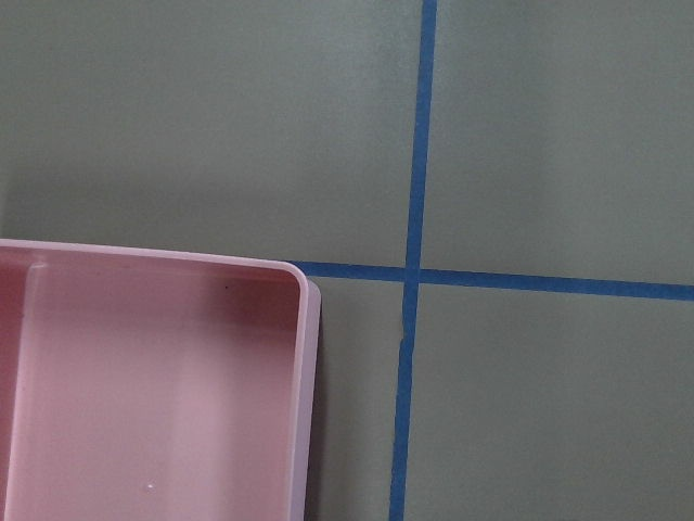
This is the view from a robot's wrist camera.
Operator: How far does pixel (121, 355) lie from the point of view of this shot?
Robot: 368 mm.
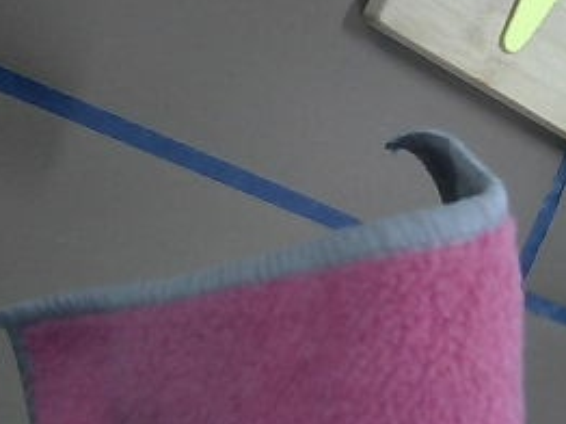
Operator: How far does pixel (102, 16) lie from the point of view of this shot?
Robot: 432 mm.
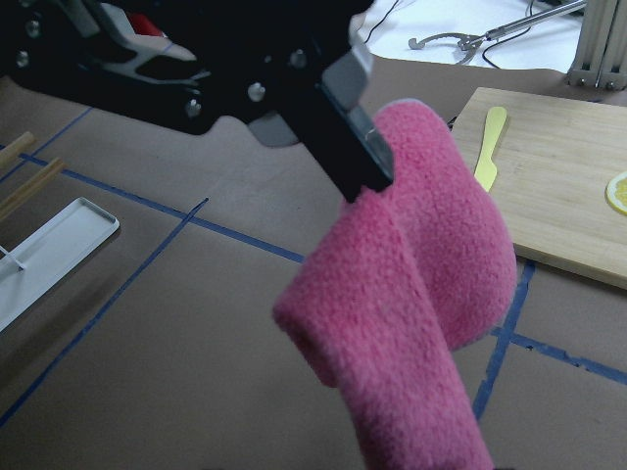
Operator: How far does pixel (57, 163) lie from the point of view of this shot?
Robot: 548 mm.
